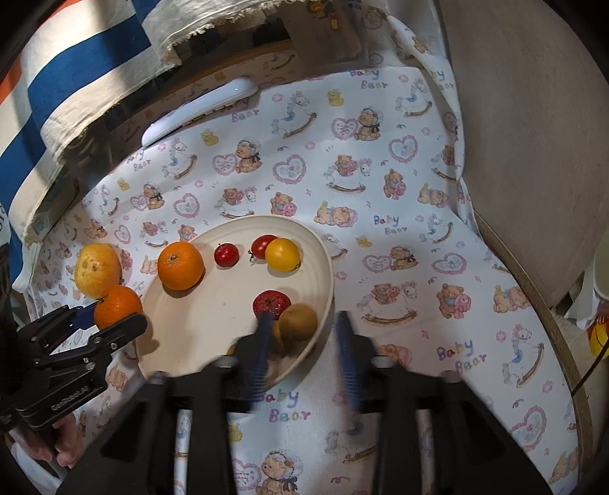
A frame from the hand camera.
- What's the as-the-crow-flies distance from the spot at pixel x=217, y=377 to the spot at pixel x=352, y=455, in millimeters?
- Somewhere around 102 mm.
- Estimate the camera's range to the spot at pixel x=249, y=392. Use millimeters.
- Somewhere near 65 mm.
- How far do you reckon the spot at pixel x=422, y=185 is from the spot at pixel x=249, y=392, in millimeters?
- Just about 274 mm.
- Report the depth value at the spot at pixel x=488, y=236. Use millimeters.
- That's 195 mm.
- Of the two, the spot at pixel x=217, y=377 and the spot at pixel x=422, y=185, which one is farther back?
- The spot at pixel x=422, y=185 is more distant.
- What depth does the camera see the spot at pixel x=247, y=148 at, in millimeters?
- Roughly 217 mm from the viewpoint.
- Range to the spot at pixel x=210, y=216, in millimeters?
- Approximately 268 mm.
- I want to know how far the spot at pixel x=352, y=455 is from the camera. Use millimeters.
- It's about 100 mm away.
